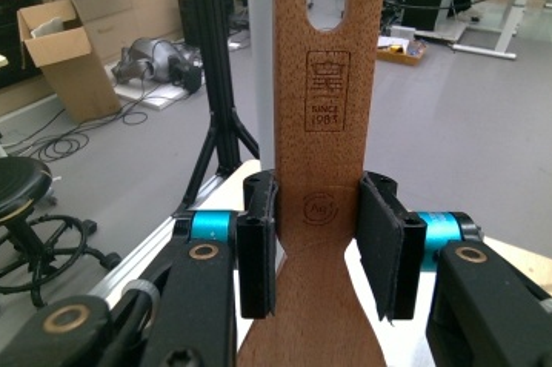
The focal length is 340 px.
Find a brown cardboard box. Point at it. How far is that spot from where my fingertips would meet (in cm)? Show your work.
Where the fingertips would meet: at (312, 204), depth ≈ 11.4 cm
Brown cardboard box: at (60, 51), depth ≈ 164.0 cm
Forward = object depth - fingertip depth = 164.0 - 11.4 = 152.6 cm
Right of the fingertips ≈ -111.9 cm
Down from the fingertips ≈ -65.9 cm
Distance = sqrt(forward^2 + right^2 + down^2) = sqrt(152.6^2 + (-111.9)^2 + (-65.9)^2) = 200.4 cm
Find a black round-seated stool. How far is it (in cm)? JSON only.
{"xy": [5, 185], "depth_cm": 93.1}
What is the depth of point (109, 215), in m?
1.437
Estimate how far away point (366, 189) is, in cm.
9.3
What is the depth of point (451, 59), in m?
2.679
